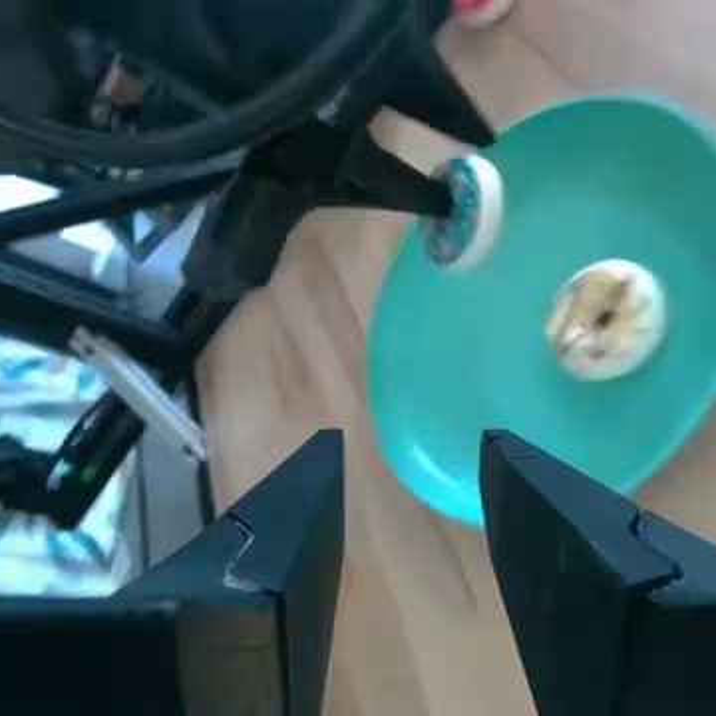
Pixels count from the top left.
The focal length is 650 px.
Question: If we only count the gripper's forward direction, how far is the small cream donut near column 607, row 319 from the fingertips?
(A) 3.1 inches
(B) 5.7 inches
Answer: B

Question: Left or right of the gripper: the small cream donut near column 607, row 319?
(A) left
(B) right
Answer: B

